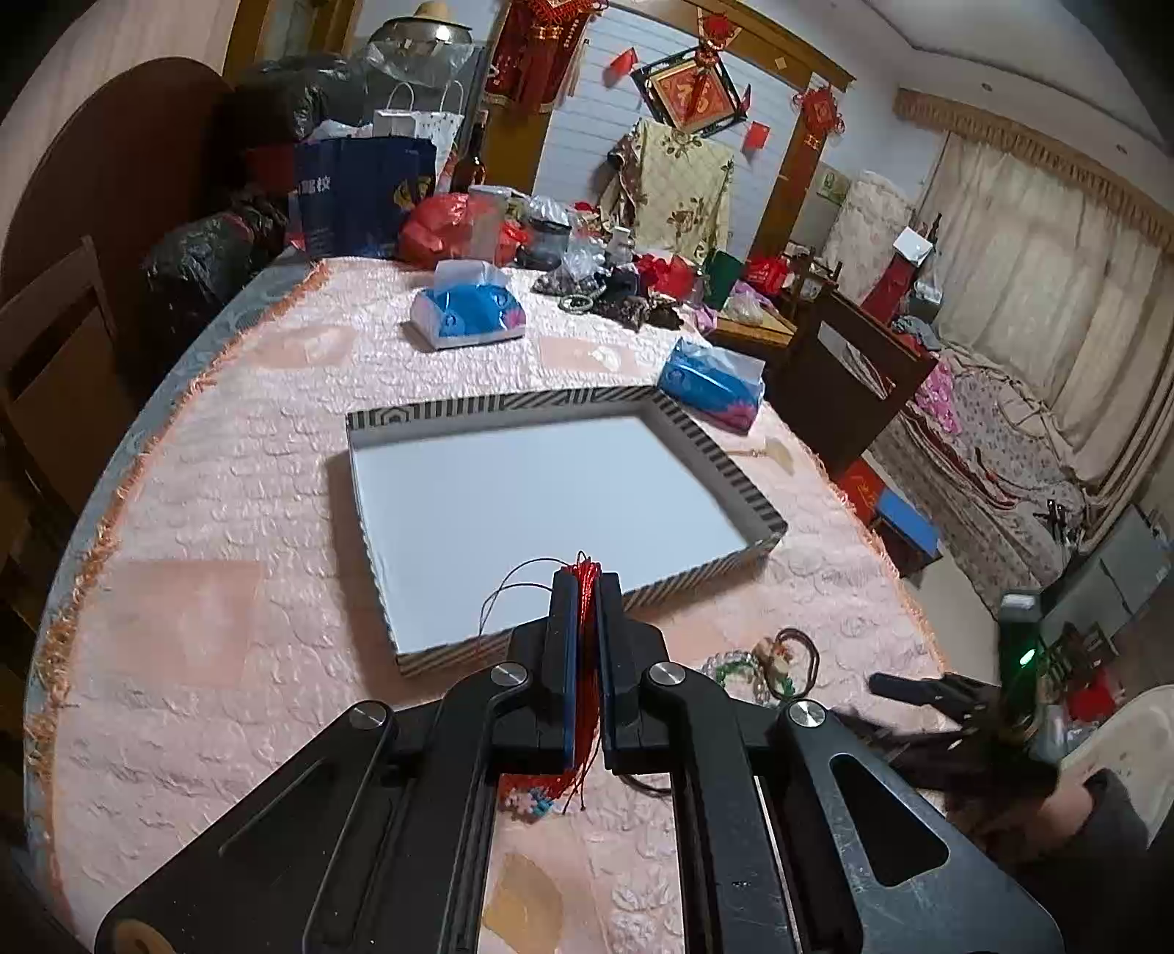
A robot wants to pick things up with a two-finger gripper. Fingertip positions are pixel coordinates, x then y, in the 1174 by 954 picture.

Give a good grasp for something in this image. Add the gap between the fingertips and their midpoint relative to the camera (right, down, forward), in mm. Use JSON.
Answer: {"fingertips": [[379, 681], [415, 633]], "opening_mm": 40, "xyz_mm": [-107, 103, 236]}

